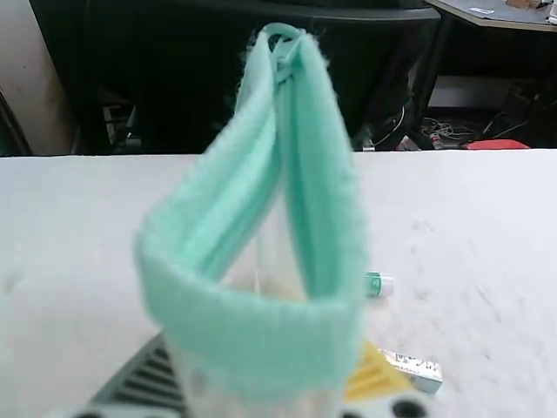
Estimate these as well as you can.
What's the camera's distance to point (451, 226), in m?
The depth is 0.438m.
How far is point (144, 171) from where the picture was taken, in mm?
Its depth is about 469mm.
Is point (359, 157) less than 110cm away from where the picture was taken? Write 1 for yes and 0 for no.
1
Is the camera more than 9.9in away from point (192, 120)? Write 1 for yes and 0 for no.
1
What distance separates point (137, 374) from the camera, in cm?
Around 12.2cm.
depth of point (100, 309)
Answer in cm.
31.4cm.
